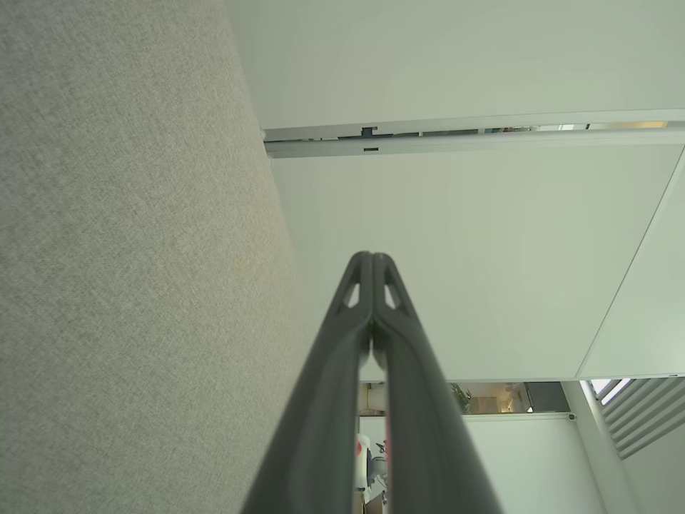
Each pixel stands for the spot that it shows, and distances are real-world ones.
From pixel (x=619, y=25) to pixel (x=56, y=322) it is 0.90 m.
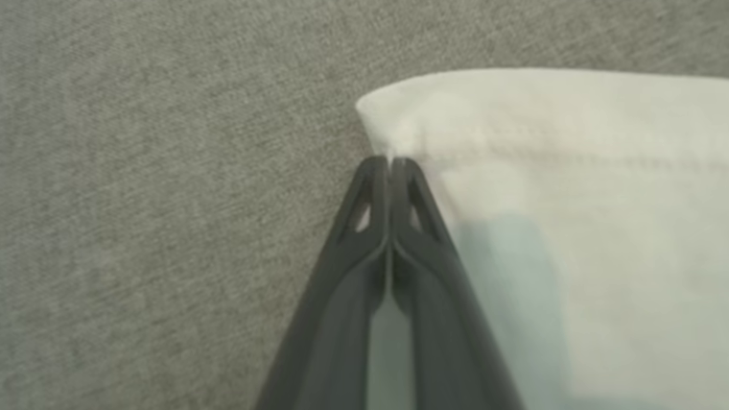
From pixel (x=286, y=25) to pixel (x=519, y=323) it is 0.08 m.
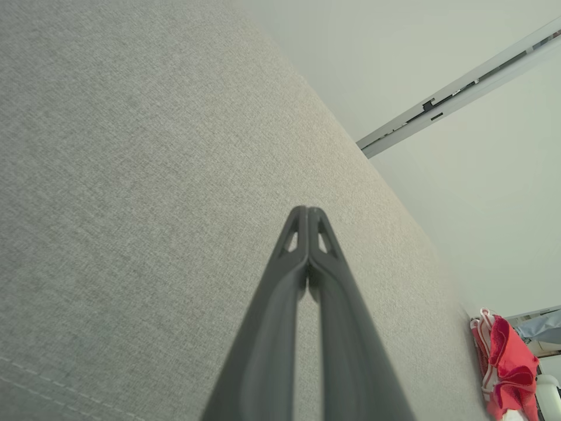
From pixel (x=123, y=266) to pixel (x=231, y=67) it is 0.23 m.
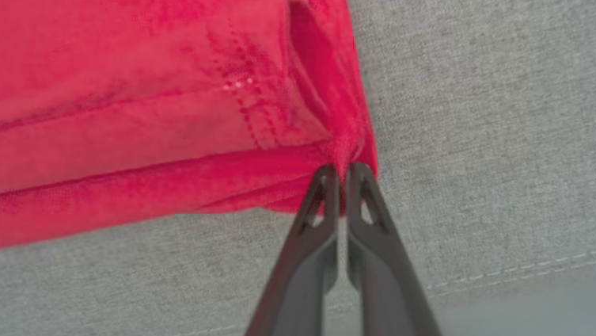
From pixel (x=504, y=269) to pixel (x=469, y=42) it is 0.09 m.
